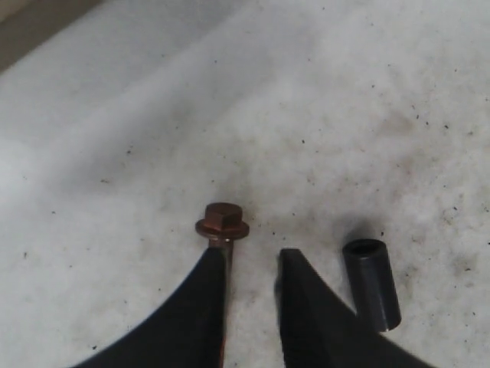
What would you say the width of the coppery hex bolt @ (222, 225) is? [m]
0.017

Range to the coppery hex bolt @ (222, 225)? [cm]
13.6

